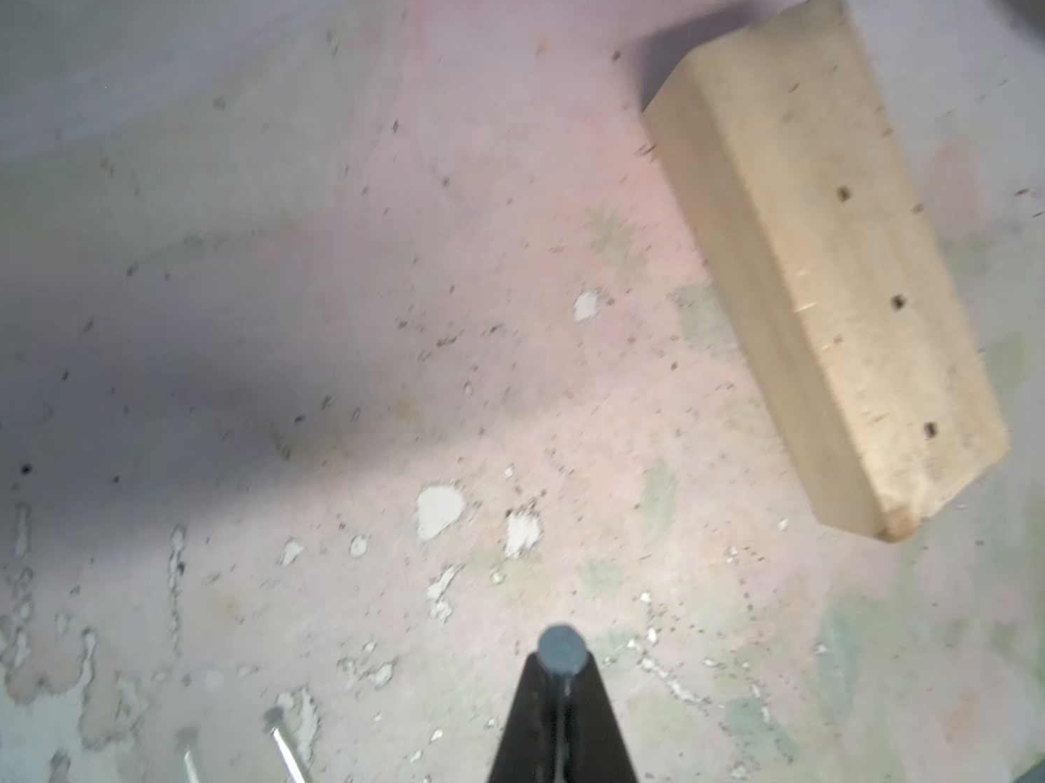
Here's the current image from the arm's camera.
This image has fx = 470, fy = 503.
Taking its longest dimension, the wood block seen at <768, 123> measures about 19 cm.
